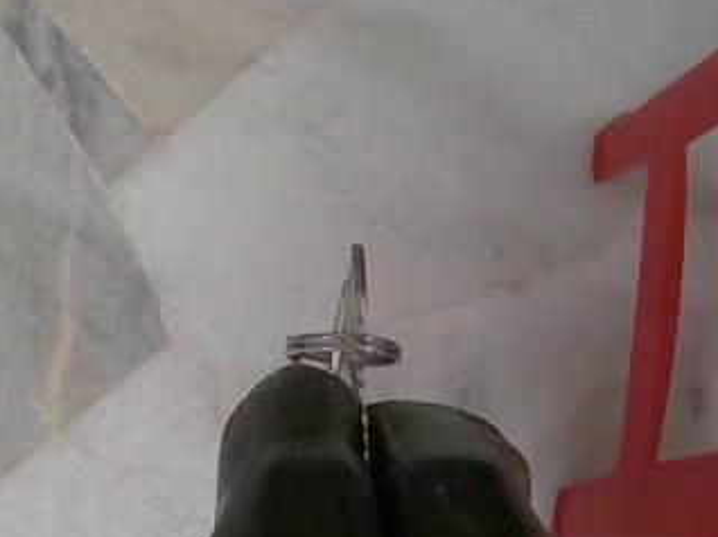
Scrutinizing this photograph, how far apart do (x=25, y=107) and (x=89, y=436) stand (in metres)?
0.254

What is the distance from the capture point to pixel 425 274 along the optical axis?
2.200ft

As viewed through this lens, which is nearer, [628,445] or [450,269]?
[628,445]

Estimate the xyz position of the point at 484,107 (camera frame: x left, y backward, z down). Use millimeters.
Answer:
(-90, -702, -117)

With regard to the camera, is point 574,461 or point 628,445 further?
point 574,461

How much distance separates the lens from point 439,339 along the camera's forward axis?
25.96 inches

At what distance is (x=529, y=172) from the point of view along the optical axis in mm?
691

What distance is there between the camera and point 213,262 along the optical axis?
26.26 inches

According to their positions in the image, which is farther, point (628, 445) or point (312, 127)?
point (312, 127)

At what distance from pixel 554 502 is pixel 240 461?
1.945 feet

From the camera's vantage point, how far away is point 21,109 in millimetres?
689

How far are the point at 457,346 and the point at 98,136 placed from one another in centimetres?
30.7

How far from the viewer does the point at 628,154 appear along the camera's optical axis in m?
0.646

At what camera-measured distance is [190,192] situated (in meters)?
0.679

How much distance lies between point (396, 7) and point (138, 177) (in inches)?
9.12

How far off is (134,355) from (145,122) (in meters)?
0.175

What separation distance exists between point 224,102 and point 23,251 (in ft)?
0.608

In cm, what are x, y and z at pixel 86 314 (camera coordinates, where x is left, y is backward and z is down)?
(19.8, -65.5, 3.4)

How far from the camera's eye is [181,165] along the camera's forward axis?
68.3cm

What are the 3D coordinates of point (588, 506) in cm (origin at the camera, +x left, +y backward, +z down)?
(-14.3, -57.7, 15.1)

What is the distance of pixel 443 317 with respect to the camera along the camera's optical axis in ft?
2.176
